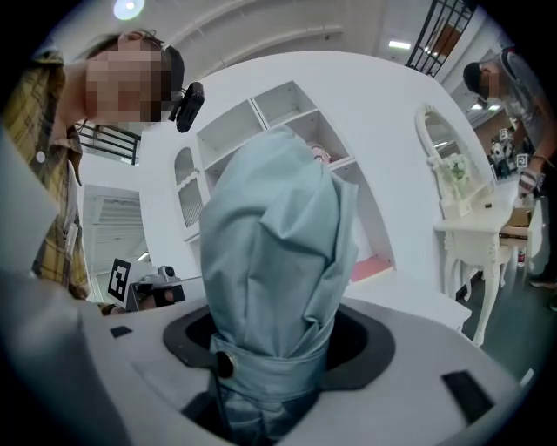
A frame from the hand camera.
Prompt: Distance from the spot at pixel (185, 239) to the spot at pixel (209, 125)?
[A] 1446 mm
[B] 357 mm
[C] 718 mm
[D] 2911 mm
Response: C

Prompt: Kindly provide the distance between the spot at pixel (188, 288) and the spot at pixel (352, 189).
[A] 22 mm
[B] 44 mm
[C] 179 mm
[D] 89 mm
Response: C

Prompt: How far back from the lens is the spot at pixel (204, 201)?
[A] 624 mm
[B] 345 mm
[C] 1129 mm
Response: A

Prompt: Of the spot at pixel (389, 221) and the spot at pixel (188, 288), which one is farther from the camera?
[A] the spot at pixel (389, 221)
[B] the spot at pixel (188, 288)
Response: A

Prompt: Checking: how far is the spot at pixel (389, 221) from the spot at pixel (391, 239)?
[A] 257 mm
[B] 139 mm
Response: B

